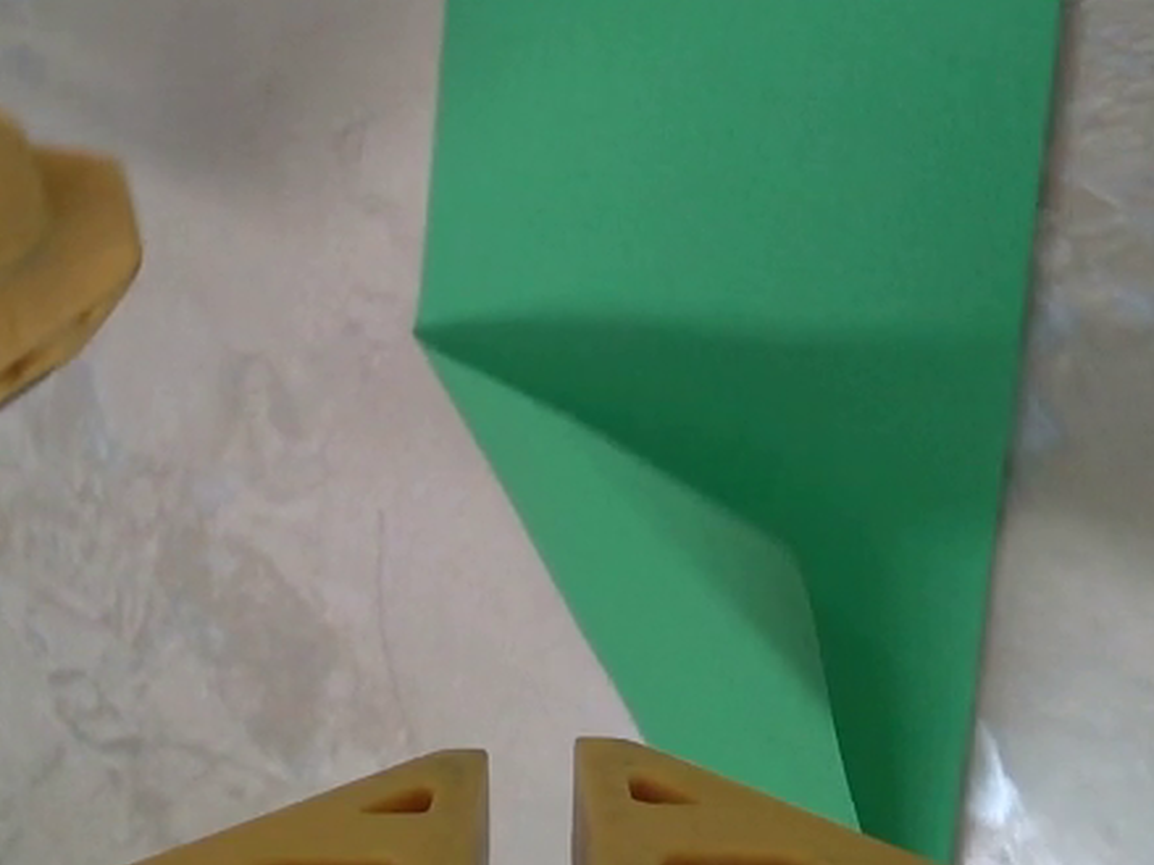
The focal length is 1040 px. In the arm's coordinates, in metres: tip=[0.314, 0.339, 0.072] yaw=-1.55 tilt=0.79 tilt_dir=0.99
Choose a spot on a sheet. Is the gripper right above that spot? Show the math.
Sheet: pixel (745, 266)
Spot straight below the gripper: (821, 651)
Gap right in the picture ~ -0.011 m
Gap up in the picture ~ 0.052 m
Picture right, in the arm's axes = (cos(yaw), sin(yaw)) = (cos(-1.55), sin(-1.55)) = (0.021, -1.000)
Picture up, in the arm's axes = (-sin(yaw), cos(yaw)) = (1.000, 0.021)
Move = gap right * picture right + gap up * picture up = -0.011 * (0.021, -1.000) + 0.052 * (1.000, 0.021) = (0.052, 0.012) m
Target = tip + move = (0.314, 0.339) + (0.052, 0.012) = (0.366, 0.351) m
Distance to move = sqrt(0.052**2 + 0.012**2) = 0.053 m
Lined up (within 0.02 m)? 0.053 >= 0.02, so no
